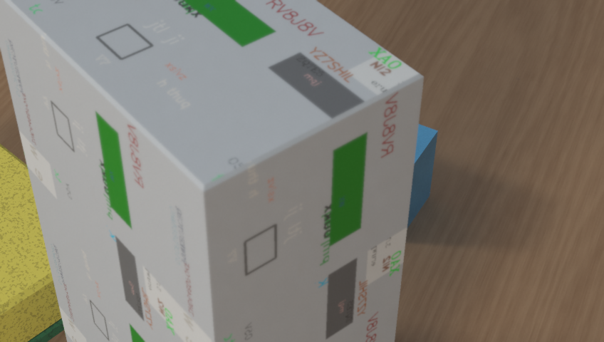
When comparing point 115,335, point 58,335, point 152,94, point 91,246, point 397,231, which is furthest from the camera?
point 58,335

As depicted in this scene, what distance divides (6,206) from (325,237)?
0.652 ft

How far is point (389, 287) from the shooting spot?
284mm

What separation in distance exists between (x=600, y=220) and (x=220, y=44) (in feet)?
0.84

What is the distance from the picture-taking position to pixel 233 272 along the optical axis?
23.4 cm

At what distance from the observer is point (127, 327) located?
11.69 inches

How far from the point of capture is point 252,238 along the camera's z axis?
0.23 metres

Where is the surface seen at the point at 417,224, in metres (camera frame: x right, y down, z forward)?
(0.048, 0.022, 0.448)

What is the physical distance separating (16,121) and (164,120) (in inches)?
11.30

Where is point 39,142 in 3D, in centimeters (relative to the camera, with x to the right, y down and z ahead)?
(-7.1, -0.8, 28.7)

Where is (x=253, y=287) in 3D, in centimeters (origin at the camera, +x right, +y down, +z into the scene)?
(-1.1, 2.6, 24.2)

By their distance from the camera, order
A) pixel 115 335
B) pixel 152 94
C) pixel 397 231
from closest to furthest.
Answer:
pixel 152 94 < pixel 397 231 < pixel 115 335

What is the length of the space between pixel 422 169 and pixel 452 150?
51 mm

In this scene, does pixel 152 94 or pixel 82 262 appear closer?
pixel 152 94

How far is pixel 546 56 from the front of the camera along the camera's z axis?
0.53 meters

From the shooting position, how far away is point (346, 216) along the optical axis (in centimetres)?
25.1

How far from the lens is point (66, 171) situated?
0.28m

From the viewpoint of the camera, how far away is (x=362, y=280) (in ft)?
0.90

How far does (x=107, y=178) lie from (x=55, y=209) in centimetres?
5.4

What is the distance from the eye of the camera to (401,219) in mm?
268

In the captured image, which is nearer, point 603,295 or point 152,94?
point 152,94

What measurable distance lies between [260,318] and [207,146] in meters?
0.05
